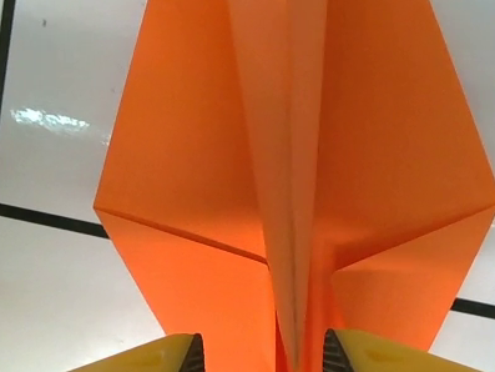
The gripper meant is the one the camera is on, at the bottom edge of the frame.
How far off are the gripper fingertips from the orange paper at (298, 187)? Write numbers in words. Five centimetres.
